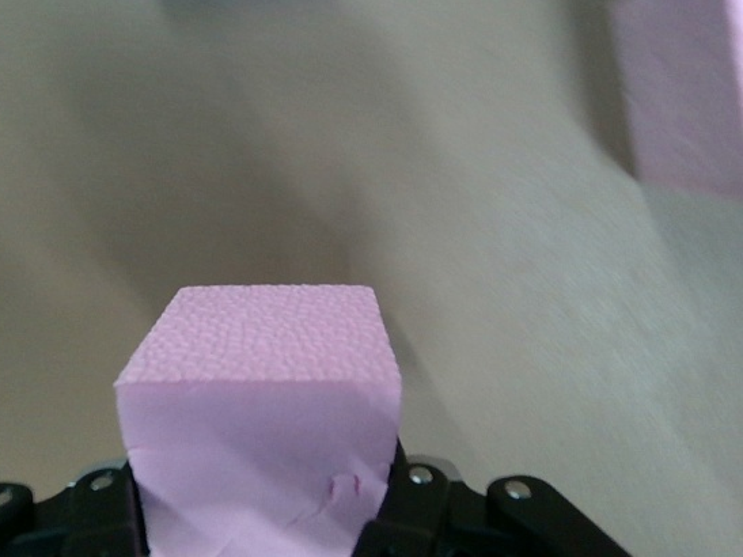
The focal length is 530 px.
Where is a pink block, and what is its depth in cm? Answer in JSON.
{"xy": [258, 394], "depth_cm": 11.4}
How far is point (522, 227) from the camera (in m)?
0.185
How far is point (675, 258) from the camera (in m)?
0.178
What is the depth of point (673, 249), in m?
0.177
